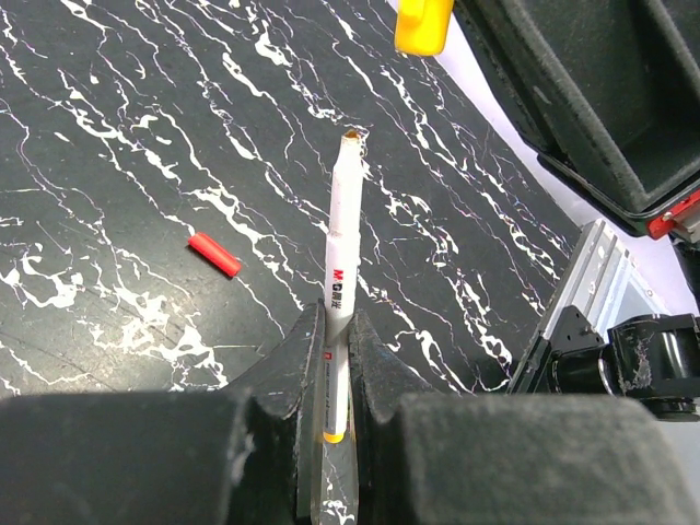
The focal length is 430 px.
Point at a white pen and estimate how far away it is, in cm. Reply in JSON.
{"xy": [342, 235], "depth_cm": 12.1}
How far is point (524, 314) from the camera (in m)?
0.48
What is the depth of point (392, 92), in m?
0.50
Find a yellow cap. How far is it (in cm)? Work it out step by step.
Position in the image: (424, 22)
Edge pixels: (396, 23), (448, 29)
Apparent span = sqrt((448 - 396)^2 + (29 - 23)^2) = 52 px
True span ≈ 1.1 cm
Distance = focal length * true span / apparent span = 430 * 1.1 / 52 = 9.1 cm
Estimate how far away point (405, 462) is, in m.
0.04
